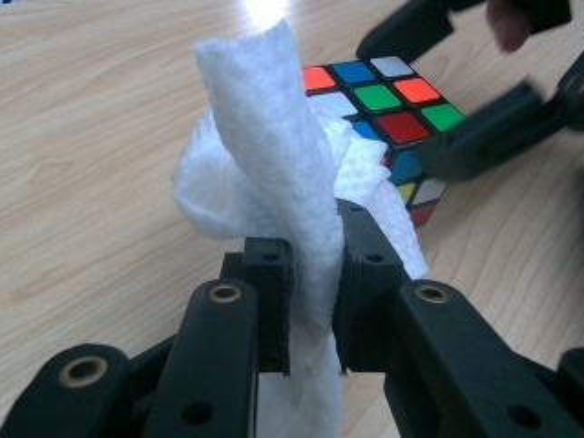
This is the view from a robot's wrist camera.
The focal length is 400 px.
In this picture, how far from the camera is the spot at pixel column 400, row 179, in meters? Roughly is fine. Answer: ~0.14 meters.
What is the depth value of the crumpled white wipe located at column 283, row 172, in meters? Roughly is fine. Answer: ~0.08 meters.
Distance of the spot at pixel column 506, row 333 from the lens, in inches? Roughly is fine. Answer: ~6 inches.
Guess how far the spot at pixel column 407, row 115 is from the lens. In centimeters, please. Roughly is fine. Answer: ~14 centimeters.
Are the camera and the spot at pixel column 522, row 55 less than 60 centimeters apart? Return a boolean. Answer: True
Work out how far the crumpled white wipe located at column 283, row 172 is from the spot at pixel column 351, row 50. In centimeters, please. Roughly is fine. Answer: ~25 centimeters.
